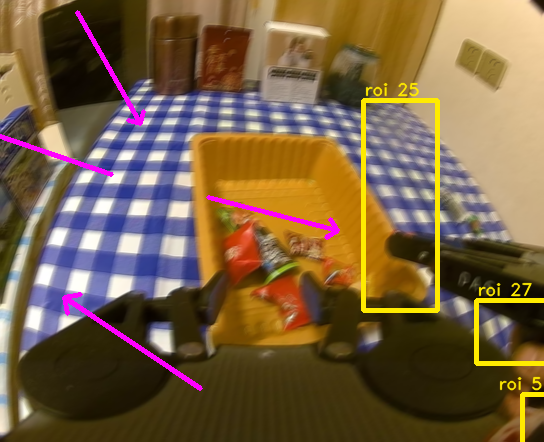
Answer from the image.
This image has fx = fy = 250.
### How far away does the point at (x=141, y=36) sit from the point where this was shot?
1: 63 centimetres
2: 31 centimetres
1

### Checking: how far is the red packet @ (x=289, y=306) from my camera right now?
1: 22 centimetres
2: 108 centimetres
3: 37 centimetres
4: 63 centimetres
1

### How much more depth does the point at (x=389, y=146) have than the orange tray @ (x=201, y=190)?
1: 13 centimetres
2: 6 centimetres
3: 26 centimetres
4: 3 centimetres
3

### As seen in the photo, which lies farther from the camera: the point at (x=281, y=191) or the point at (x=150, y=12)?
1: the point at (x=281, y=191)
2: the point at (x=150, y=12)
2

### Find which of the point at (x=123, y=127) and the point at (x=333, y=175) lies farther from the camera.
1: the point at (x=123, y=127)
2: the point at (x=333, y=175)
1

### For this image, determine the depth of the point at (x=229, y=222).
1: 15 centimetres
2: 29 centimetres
2

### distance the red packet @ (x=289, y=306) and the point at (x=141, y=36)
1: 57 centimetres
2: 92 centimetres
2

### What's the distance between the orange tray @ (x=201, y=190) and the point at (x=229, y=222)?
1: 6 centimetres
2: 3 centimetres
1

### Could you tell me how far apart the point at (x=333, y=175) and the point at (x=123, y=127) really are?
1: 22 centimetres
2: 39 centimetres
2

